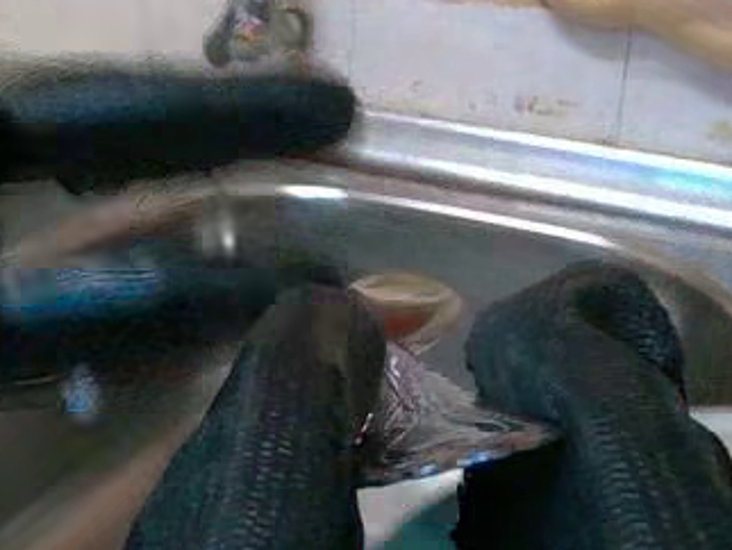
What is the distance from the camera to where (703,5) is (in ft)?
1.592

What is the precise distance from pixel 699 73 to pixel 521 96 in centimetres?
10.7

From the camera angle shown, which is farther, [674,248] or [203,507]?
[674,248]

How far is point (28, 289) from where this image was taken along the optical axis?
155mm

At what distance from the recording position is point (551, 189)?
540 millimetres

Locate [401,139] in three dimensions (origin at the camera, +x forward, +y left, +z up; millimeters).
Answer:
(598, -23, 89)

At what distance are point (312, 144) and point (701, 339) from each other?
0.315 meters

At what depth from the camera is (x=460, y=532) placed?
92 mm

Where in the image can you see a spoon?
[444, 412]

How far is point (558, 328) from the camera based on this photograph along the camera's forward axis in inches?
3.29

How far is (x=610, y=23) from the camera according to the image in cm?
52.1

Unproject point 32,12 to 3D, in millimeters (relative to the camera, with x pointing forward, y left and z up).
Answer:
(758, 283, 223)

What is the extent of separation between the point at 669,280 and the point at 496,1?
214mm

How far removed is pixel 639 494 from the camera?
0.064 meters

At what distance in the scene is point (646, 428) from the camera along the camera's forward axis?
0.226ft
